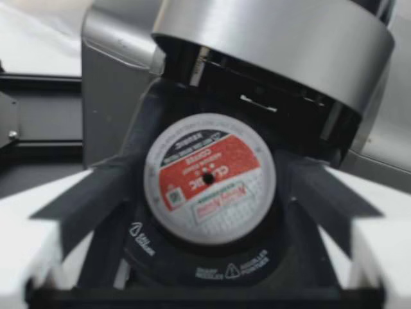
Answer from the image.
How far is point x=302, y=22 from where the picture was taken?
a. 0.137 m b. 0.279 m
a
Who's closer to the camera, point x=113, y=26 or point x=43, y=195?
a. point x=43, y=195 b. point x=113, y=26
a
What is the true 3D distance from point x=43, y=195 to point x=345, y=137?
a. 0.188 m b. 0.111 m
a
Point x=345, y=137 — depth?
a. 0.231 m b. 0.069 m c. 0.127 m d. 0.422 m
a
How far is point x=342, y=52 from where the picture was taken?
a. 0.909 m b. 0.264 m c. 0.490 m d. 0.142 m
d
How far is point x=16, y=179 from where the picture was taken?
a. 0.510 m b. 0.875 m
a
